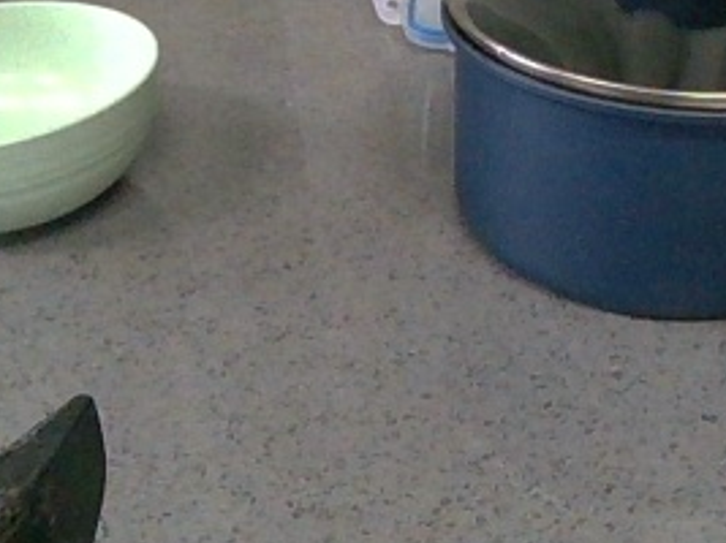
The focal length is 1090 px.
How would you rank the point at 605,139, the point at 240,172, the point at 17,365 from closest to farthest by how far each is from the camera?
the point at 605,139 → the point at 17,365 → the point at 240,172

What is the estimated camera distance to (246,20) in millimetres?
603

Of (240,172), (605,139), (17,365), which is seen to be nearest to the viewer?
(605,139)

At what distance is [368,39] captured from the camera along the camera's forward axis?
0.575 metres

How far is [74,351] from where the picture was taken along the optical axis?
14.61 inches

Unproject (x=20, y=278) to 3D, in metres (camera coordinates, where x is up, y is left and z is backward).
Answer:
(-0.002, 0.124, -0.406)

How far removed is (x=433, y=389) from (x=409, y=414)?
1.4cm

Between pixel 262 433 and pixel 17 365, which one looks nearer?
pixel 262 433

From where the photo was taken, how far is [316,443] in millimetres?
330

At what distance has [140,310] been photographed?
1.271ft

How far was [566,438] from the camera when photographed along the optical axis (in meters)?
0.325

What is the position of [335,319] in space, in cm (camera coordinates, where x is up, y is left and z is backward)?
(-1.6, 0.9, -37.9)

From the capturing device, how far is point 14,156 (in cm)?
38.2

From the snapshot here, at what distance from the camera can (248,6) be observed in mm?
618

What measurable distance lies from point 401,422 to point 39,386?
0.118 meters

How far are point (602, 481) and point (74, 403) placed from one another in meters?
0.234

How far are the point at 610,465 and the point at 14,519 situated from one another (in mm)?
254

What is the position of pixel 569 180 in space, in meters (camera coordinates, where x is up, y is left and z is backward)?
(0.030, -0.068, -0.351)

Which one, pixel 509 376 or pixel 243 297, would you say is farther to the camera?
pixel 243 297

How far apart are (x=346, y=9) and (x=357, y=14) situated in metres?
0.011

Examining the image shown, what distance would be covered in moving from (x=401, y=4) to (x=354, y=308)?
26.6 cm

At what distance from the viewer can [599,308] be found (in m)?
0.374
